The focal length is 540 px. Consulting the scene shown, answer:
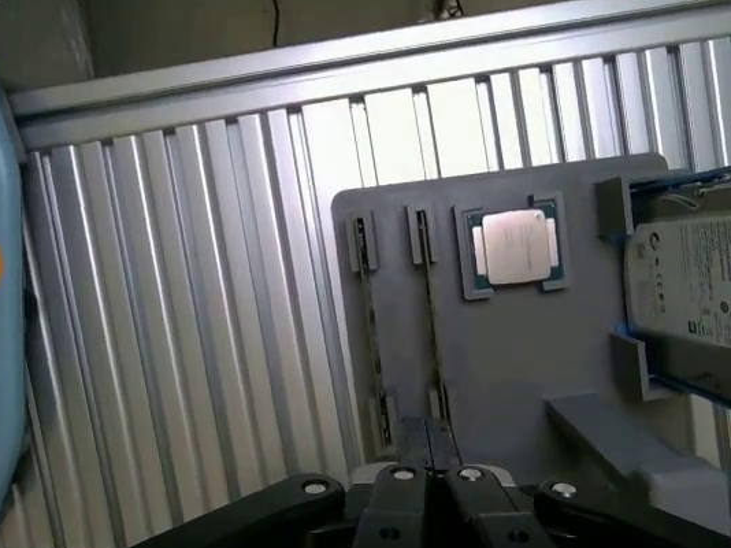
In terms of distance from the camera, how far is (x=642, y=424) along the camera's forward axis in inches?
13.04

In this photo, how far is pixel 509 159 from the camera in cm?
33.5

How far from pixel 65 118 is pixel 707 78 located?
0.41 meters

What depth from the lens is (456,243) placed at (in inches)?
12.98

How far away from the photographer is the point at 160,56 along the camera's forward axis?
3.903ft

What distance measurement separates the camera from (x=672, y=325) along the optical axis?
27.4cm

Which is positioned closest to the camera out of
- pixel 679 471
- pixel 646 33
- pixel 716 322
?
pixel 679 471

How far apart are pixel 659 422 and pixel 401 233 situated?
0.20 meters

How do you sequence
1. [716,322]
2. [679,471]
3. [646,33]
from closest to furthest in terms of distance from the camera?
[679,471] < [716,322] < [646,33]

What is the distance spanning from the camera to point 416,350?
33.4 centimetres

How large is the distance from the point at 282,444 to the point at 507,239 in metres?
0.19

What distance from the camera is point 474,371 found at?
333mm

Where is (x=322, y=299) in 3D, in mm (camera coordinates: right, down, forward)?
(-27, 16, 344)

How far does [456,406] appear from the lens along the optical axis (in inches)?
13.12

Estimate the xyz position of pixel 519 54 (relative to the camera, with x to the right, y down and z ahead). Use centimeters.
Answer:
(9.6, -13.7, 33.3)

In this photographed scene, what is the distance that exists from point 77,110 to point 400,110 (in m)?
0.21

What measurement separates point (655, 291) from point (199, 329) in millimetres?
272

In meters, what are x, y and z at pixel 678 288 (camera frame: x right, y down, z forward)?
(0.157, 0.007, 0.265)

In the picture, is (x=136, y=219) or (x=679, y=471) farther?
(x=136, y=219)

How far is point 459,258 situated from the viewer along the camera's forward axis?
32.5 centimetres

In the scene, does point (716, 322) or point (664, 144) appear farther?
point (664, 144)

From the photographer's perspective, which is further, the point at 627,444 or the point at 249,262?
the point at 249,262

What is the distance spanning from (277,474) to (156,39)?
113.3 cm
